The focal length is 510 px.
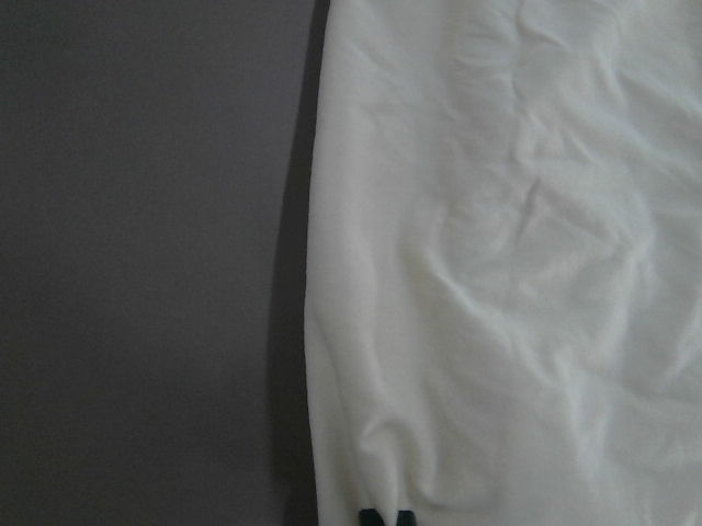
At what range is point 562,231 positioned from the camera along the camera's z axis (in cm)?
20.1

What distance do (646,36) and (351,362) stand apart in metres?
0.198

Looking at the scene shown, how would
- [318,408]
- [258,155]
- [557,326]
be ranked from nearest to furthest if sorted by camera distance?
1. [318,408]
2. [258,155]
3. [557,326]

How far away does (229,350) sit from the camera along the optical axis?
16.4 cm

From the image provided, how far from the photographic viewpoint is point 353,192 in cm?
17.9

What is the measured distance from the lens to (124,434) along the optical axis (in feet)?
0.497

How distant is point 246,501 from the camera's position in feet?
0.523

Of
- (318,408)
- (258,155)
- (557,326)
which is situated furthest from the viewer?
(557,326)

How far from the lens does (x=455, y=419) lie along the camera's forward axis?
0.565 ft

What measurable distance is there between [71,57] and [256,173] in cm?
6.6

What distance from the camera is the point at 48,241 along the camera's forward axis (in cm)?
15.1

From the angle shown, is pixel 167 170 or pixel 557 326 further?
pixel 557 326

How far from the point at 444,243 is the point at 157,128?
106mm

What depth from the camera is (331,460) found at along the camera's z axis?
151 millimetres

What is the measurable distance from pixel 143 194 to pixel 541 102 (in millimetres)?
155

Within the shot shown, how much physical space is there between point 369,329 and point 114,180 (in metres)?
0.093

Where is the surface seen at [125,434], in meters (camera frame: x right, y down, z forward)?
(-0.067, 0.050, 0.152)

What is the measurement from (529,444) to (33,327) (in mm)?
168

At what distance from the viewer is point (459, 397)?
0.175 meters

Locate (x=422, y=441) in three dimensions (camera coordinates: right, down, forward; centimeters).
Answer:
(2.3, 5.5, 16.1)

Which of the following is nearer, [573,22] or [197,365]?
[197,365]

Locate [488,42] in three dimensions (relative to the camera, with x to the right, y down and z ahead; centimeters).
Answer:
(5.4, -8.9, 20.1)
